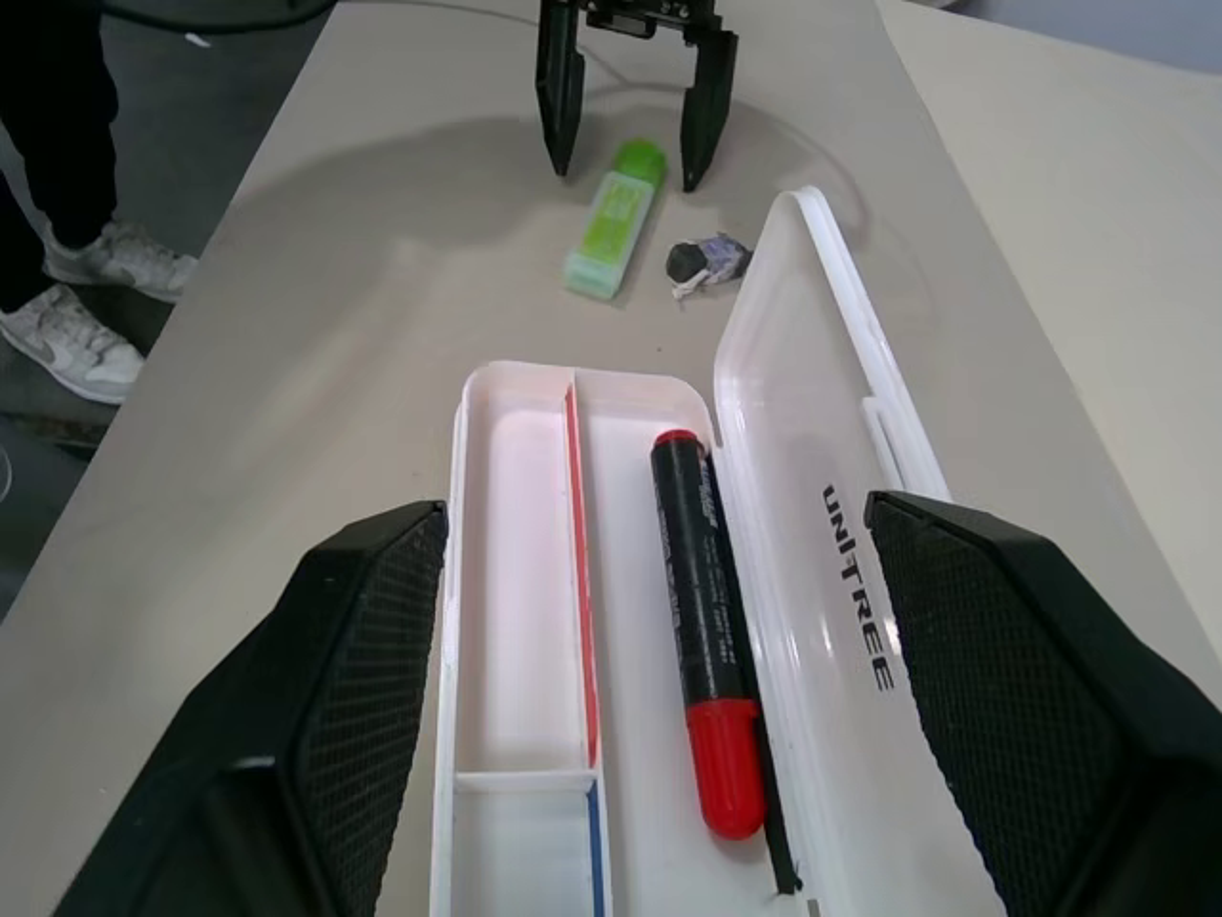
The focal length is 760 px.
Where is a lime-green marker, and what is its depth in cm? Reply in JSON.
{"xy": [596, 266], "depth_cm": 31.3}
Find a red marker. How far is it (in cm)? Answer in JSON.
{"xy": [722, 715], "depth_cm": 20.1}
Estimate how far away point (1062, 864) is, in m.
0.063
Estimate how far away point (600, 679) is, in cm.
22.3
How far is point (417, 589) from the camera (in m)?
0.091
